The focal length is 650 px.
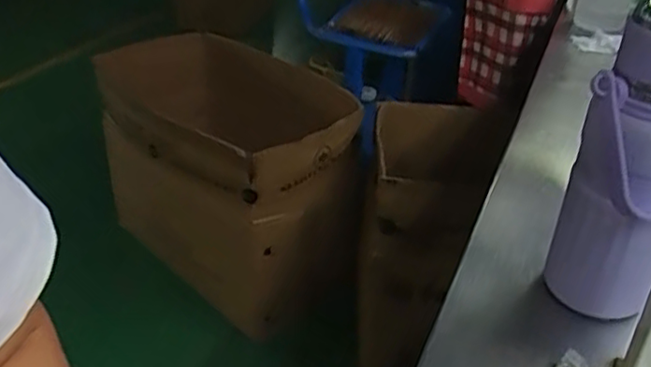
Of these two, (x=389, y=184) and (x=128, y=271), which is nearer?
(x=389, y=184)

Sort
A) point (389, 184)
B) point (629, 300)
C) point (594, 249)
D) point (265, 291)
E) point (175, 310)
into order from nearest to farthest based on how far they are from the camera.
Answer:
1. point (594, 249)
2. point (629, 300)
3. point (389, 184)
4. point (265, 291)
5. point (175, 310)

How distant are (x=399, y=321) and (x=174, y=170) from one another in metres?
0.557

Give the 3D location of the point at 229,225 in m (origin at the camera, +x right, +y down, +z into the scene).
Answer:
(-0.197, 0.085, 1.337)

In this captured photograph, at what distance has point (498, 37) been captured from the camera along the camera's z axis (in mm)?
1318

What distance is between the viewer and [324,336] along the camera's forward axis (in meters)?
1.397

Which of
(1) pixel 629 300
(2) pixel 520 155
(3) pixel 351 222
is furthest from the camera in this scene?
(3) pixel 351 222

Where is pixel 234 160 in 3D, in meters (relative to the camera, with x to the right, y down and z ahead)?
(-0.172, -0.043, 1.224)

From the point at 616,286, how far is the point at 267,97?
91.1cm

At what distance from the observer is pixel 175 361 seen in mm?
1579

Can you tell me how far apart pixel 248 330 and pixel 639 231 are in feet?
3.576

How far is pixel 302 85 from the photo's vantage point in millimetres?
1377

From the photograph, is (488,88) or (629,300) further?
(488,88)

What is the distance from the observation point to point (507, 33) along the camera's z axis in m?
1.269

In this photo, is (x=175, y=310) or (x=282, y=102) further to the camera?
(x=175, y=310)

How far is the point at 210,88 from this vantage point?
1.474 meters

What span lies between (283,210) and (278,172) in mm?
95

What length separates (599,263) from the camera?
578mm

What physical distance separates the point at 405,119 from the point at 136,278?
2.653 feet

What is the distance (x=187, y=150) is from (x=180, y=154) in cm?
2.9

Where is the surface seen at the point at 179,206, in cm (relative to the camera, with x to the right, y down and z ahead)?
(-31.8, 5.0, 141.4)

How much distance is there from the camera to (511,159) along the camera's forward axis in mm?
846

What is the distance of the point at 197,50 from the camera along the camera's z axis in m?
1.526
